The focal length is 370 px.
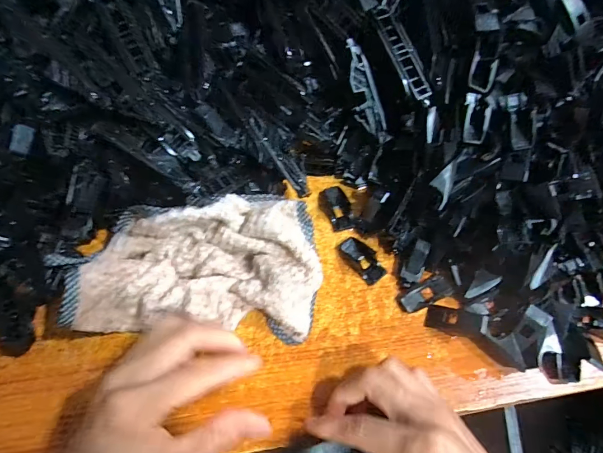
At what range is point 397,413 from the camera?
0.212 meters

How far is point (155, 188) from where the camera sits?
30.2 cm

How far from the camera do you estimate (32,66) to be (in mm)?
242

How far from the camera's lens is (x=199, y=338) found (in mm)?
225

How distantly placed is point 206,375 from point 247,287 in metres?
0.071

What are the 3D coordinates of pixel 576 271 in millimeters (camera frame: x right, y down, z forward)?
(222, 36, 285)

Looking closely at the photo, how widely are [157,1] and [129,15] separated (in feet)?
0.076

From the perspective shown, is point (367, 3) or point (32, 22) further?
point (367, 3)

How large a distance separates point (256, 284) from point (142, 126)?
136mm

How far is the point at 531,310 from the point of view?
251 mm

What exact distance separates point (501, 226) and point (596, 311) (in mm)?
111

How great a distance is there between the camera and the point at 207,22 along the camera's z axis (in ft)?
0.953

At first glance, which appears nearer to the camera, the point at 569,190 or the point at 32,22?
the point at 32,22

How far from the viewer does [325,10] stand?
0.284 metres

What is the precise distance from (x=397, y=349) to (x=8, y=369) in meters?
0.276

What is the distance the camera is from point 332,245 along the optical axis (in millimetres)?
307

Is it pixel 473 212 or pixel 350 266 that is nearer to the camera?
pixel 473 212

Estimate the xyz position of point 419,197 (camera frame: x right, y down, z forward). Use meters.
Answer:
(0.093, -0.023, 0.284)

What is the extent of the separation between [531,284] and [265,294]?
0.193 metres

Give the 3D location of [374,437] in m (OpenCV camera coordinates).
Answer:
(0.041, 0.117, 0.203)

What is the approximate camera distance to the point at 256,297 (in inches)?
10.31
